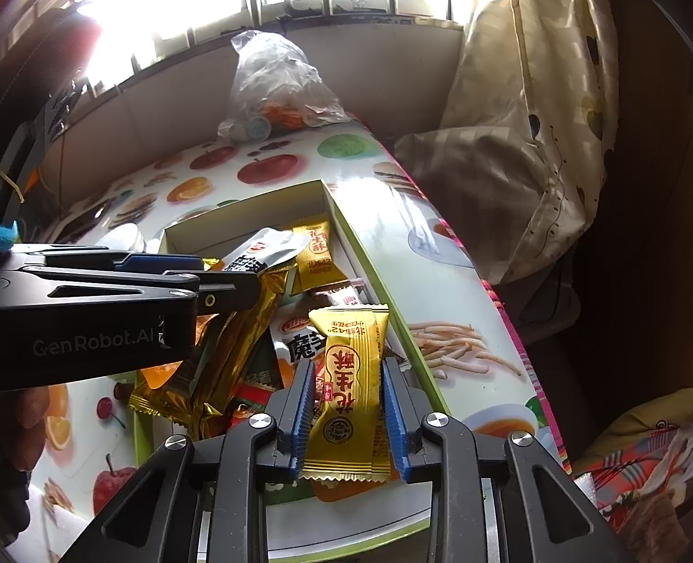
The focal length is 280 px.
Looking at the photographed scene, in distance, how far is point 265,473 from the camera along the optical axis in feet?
0.198

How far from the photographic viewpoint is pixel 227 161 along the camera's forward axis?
15.05 inches

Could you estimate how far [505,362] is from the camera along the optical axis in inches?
5.65

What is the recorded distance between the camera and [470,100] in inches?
18.61

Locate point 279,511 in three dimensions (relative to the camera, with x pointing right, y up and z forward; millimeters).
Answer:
(-33, -112, 102)

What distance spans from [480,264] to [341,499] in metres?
0.476

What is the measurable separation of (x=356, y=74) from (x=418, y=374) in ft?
1.942

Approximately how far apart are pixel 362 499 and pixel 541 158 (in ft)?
1.783

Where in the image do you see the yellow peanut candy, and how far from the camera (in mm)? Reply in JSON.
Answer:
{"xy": [350, 393], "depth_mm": 103}

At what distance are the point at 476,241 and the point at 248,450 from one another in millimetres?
520

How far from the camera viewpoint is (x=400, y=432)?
2.85 inches

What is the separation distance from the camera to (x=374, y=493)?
0.105 m

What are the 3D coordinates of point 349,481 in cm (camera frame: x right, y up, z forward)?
(0.2, -9.1, 10.6)

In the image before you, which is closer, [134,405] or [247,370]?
[134,405]

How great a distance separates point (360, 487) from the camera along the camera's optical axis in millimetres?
105

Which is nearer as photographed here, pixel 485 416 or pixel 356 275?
pixel 485 416

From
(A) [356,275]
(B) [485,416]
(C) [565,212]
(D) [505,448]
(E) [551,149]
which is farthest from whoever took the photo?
(C) [565,212]

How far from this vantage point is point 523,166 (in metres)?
0.409
